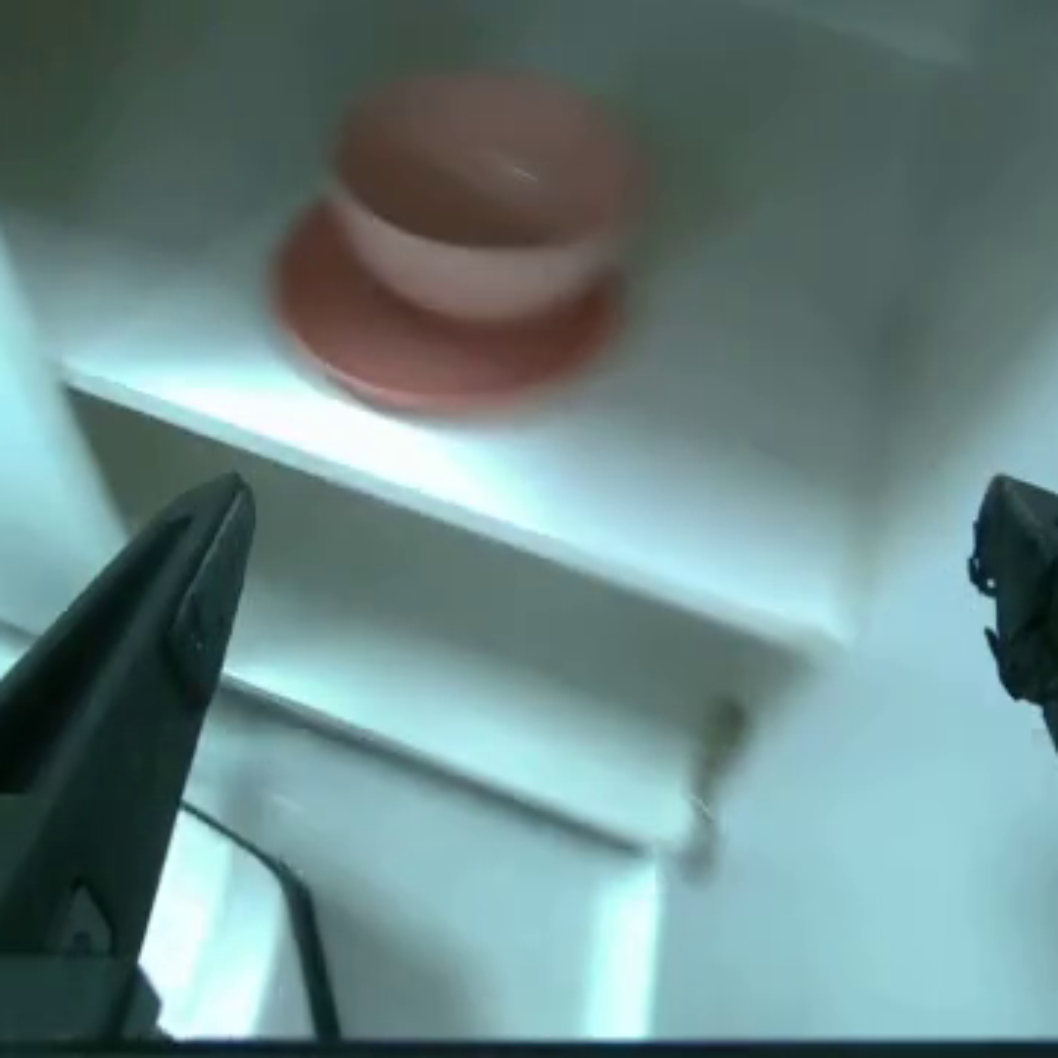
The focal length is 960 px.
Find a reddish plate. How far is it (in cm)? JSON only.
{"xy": [421, 362], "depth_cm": 44.3}
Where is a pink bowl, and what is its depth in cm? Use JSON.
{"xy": [486, 189], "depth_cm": 49.0}
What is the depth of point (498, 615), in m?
0.702
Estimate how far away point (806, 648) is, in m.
0.420
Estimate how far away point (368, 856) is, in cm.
72.7
